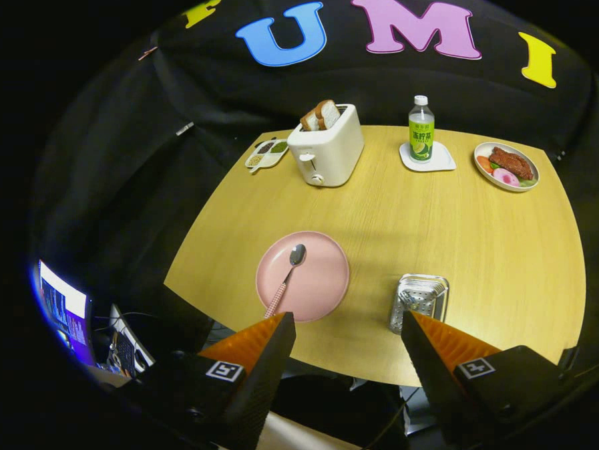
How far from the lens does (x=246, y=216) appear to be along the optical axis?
2.017 feet

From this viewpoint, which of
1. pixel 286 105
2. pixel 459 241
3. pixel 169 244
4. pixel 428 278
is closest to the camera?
pixel 428 278

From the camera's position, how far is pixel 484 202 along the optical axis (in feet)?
1.174

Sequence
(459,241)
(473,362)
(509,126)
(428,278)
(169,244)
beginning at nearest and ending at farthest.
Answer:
(473,362) → (428,278) → (459,241) → (509,126) → (169,244)

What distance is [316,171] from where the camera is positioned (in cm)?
51.2

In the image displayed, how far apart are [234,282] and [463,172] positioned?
0.652m

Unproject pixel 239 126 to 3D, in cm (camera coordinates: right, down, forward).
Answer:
(-32.1, -54.7, 94.9)

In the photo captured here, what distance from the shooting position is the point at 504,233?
0.299 meters

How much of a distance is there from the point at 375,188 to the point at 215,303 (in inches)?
19.97

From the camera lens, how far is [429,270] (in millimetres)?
338

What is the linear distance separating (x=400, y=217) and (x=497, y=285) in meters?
0.262

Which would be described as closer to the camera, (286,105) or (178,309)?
(286,105)

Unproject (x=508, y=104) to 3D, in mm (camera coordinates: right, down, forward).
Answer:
(614, -472, 337)

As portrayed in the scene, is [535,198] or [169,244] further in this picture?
[169,244]

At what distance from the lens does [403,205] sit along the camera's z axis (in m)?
0.444

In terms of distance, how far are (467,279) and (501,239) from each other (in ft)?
0.436

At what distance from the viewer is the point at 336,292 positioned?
0.380 meters

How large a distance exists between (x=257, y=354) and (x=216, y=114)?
1.140 meters

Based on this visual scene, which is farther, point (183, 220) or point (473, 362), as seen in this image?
point (183, 220)

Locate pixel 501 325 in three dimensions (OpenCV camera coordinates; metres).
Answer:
(0.329, 0.200, 0.210)

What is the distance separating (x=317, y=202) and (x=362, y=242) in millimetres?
178

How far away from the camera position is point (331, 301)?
370 mm

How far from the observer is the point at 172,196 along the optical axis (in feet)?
3.196
